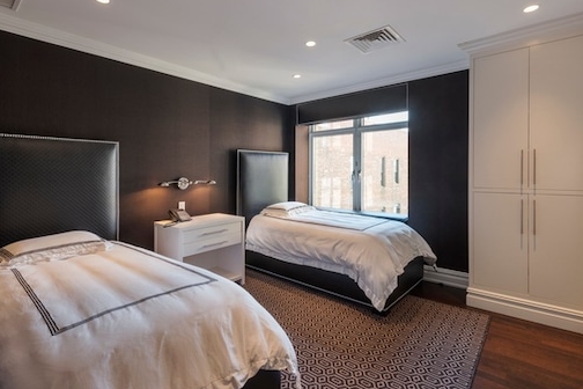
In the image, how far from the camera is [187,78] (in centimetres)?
347

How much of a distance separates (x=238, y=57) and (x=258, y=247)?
2.21 meters

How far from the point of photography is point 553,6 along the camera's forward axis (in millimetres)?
2294

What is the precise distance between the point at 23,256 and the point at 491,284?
3.81 m

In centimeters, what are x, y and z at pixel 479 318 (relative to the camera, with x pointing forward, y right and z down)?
(287, 166, 109)

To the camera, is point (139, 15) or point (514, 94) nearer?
point (139, 15)

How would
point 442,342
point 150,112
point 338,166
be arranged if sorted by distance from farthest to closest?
1. point 338,166
2. point 150,112
3. point 442,342

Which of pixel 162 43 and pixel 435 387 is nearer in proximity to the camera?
pixel 435 387

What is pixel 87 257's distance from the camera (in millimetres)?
2098

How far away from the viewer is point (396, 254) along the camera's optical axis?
304cm

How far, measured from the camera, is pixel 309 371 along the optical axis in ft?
6.86

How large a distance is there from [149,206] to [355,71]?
111 inches

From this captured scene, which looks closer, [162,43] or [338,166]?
[162,43]

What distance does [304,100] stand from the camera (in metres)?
4.86

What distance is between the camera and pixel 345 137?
4.79 meters

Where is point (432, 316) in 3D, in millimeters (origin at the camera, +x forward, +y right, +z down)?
(2901, 1259, 1090)

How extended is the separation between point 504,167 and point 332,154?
247cm

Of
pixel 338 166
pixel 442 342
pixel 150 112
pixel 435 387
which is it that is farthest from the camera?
pixel 338 166

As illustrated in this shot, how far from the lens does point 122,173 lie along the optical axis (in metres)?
2.98

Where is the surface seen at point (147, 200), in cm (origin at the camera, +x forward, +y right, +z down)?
(320, -152, 6)

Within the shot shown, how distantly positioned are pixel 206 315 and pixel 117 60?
271 cm

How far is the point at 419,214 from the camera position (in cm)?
393

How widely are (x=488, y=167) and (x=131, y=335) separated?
10.4 feet
